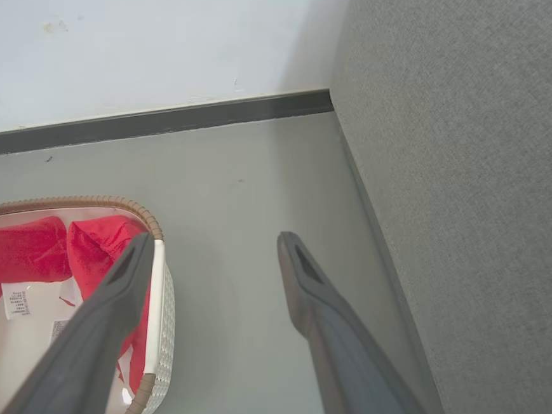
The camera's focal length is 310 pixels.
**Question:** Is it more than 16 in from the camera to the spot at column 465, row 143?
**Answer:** No.

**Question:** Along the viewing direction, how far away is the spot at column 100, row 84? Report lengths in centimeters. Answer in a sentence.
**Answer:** The spot at column 100, row 84 appears at a camera distance of 46.6 cm.

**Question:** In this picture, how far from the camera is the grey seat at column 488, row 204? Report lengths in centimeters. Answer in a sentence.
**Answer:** The grey seat at column 488, row 204 sits 19.9 cm from the camera.

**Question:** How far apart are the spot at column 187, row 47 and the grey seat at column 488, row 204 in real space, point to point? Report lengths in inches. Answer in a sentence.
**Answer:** The actual distance between the spot at column 187, row 47 and the grey seat at column 488, row 204 is close to 16.5 in.

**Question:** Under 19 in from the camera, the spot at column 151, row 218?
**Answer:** Yes.

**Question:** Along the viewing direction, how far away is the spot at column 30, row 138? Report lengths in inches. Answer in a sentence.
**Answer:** In this image, the depth of the spot at column 30, row 138 is roughly 20.3 in.

